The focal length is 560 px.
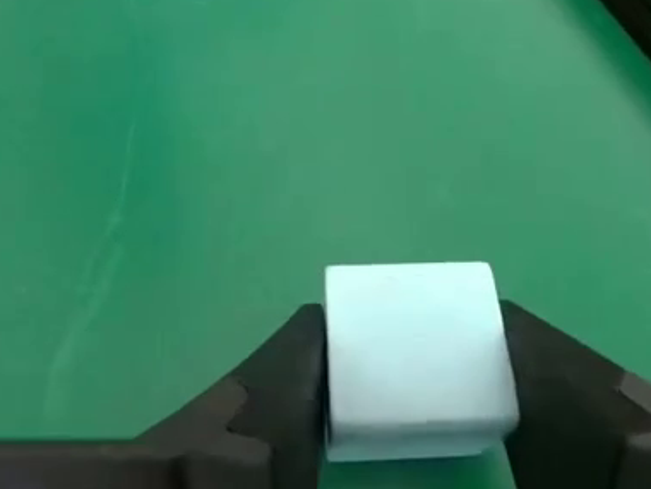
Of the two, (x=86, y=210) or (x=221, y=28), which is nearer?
(x=86, y=210)

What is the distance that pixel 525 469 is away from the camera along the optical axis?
0.084 meters

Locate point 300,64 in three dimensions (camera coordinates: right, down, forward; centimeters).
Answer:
(-0.7, -5.5, 16.6)

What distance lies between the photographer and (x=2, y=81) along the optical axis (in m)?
0.157

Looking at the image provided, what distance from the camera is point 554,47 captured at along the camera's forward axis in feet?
0.574

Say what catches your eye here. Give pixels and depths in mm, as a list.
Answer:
- mint green cube [413, 349]: 92 mm

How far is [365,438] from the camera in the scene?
0.293 feet

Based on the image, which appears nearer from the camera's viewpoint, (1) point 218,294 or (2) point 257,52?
(1) point 218,294

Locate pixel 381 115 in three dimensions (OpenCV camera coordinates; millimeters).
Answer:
(16, -37, 158)

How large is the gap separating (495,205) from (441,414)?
7.3cm

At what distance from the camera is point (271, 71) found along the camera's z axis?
0.164 metres

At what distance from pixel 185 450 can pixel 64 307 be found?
101mm

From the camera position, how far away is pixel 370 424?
87mm

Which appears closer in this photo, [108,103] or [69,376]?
[69,376]

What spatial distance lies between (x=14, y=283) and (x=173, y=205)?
40 mm

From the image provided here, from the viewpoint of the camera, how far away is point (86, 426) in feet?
0.375

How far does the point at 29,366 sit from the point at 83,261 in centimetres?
2.6

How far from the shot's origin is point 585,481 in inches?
2.61
